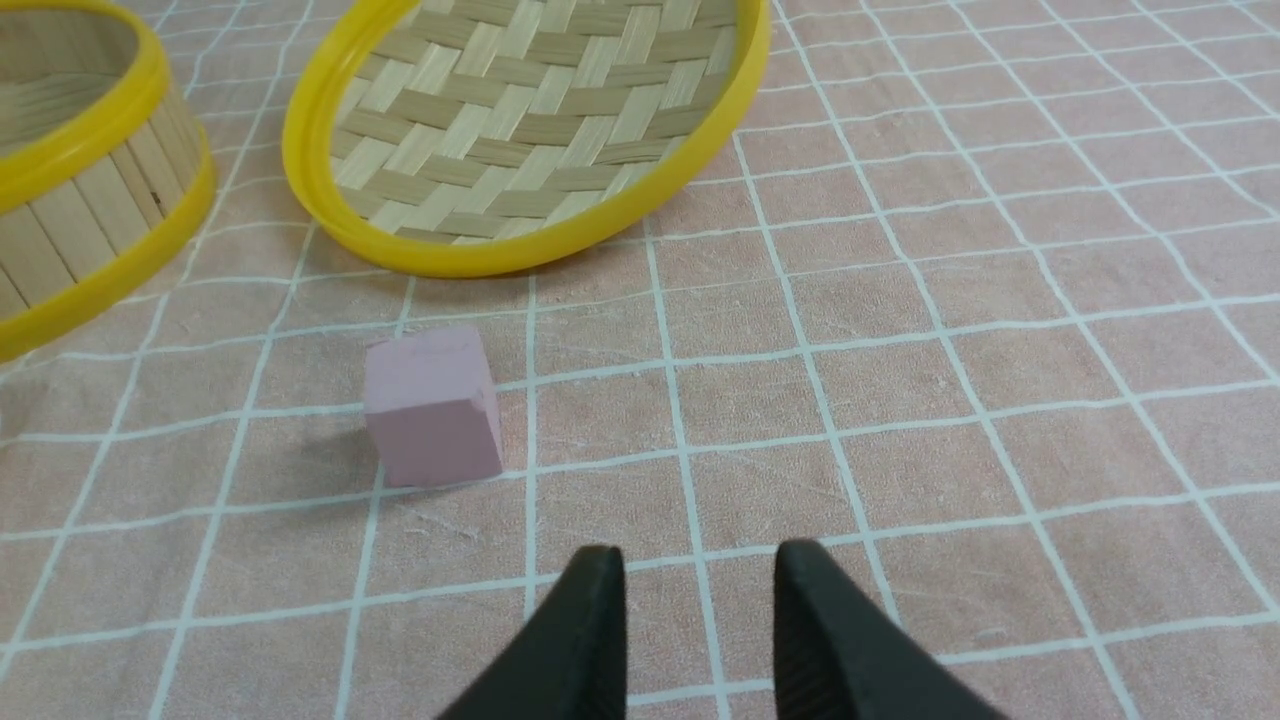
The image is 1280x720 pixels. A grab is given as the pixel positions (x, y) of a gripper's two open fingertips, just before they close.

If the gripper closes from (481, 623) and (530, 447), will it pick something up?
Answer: No

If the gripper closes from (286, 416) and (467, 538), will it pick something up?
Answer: No

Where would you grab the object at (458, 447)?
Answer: [[354, 443], [532, 411]]

